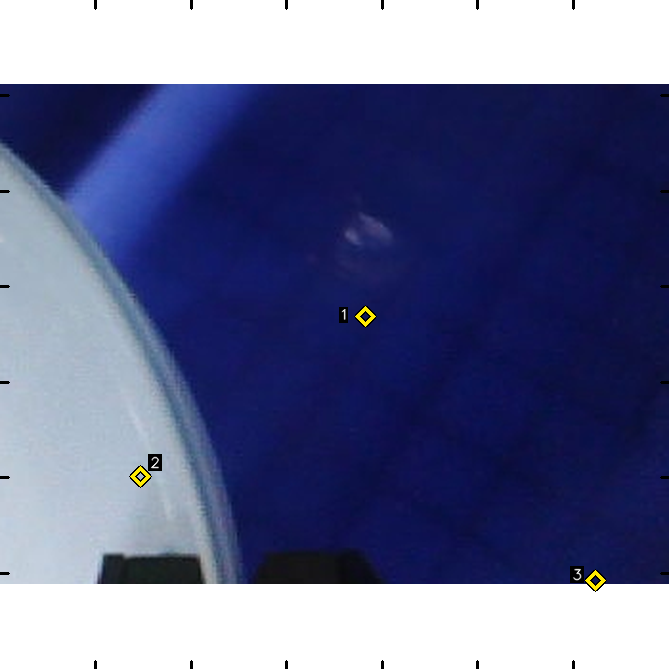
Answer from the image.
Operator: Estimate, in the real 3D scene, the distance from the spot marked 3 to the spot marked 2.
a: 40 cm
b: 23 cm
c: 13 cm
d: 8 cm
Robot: b
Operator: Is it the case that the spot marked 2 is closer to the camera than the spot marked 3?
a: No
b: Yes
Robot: b
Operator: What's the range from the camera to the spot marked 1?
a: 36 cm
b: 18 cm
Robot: a
